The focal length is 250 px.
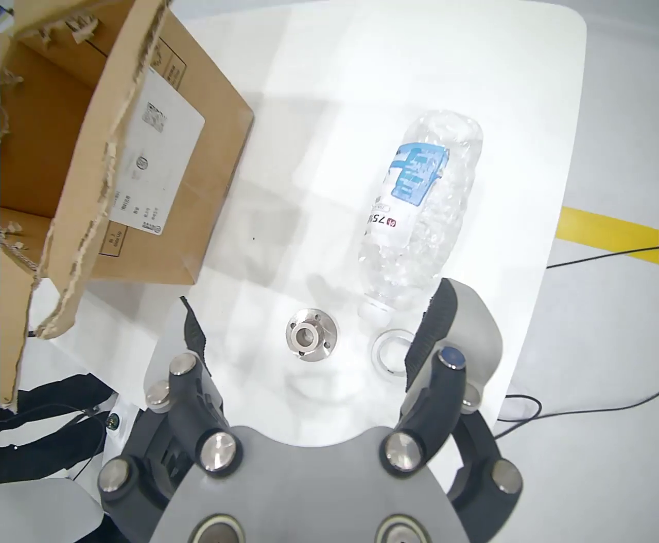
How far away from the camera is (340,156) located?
27.4 cm

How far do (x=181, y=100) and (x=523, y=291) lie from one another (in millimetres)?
353

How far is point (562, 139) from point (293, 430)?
38.9cm

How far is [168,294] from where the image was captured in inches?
13.23

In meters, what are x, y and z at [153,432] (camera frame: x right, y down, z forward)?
(-0.052, 0.050, 0.074)

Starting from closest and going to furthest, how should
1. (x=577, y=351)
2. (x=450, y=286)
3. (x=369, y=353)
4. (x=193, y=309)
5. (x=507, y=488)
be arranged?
(x=507, y=488)
(x=450, y=286)
(x=369, y=353)
(x=193, y=309)
(x=577, y=351)

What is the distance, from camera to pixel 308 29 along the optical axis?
0.301 m

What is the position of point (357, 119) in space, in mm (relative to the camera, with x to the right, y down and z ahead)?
(37, -164, 271)

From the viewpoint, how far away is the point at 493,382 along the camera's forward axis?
0.700 feet

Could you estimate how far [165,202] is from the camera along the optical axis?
0.808ft

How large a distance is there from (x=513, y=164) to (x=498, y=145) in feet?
0.075

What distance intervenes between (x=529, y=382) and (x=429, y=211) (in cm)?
77.3

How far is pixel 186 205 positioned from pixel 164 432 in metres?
0.250

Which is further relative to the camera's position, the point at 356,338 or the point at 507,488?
the point at 356,338

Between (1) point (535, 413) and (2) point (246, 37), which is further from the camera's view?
(1) point (535, 413)

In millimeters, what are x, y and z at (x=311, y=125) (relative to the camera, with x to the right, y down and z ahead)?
(-16, -167, 288)

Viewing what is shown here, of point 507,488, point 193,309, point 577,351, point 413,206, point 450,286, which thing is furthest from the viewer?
point 577,351

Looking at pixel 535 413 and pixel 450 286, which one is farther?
pixel 535 413

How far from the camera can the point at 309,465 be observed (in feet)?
0.177

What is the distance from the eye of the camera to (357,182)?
0.874 ft

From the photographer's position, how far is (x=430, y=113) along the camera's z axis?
7.43 inches

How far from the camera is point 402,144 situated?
0.204 m

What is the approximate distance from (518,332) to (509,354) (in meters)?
0.021
